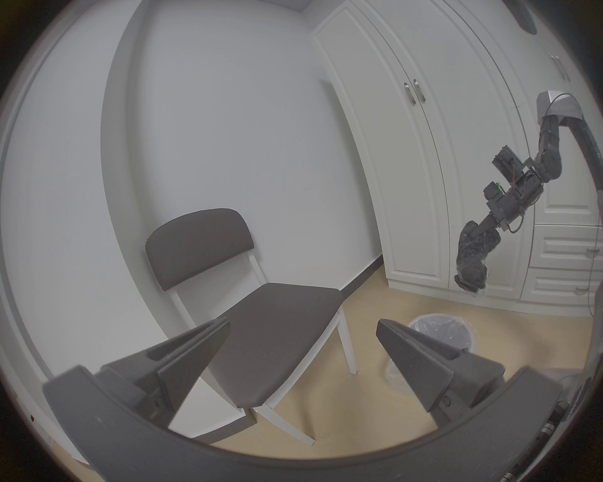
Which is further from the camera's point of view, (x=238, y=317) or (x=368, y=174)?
(x=368, y=174)

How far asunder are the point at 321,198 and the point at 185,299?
0.855 m

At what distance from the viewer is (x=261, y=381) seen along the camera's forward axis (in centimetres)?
24.1

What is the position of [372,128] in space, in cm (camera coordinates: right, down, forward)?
(36.5, -57.6, 68.3)

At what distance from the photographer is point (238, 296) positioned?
674mm

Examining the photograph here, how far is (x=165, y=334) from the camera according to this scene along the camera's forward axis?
0.303 metres

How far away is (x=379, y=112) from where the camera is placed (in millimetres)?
614

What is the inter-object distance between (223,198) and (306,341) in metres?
0.614

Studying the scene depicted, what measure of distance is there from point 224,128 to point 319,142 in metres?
0.567

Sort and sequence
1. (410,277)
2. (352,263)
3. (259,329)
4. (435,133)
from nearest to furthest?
(259,329)
(435,133)
(410,277)
(352,263)

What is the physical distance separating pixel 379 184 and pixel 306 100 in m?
0.735

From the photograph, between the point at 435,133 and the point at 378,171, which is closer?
the point at 435,133

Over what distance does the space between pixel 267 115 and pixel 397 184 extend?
769 mm

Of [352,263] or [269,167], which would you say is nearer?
[269,167]

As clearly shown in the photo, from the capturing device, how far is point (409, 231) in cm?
76.1

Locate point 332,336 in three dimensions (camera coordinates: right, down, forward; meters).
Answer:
(0.172, 0.521, 0.798)

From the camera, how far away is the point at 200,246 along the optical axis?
0.501 metres

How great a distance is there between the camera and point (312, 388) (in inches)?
21.25

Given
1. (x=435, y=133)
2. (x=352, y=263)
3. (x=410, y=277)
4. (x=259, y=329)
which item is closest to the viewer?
(x=259, y=329)

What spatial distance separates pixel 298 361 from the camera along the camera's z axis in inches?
11.16

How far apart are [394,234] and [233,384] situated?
95.0 cm

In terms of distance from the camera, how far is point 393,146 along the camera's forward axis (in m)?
0.646

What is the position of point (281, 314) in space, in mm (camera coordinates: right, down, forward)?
(-56, 208, 436)
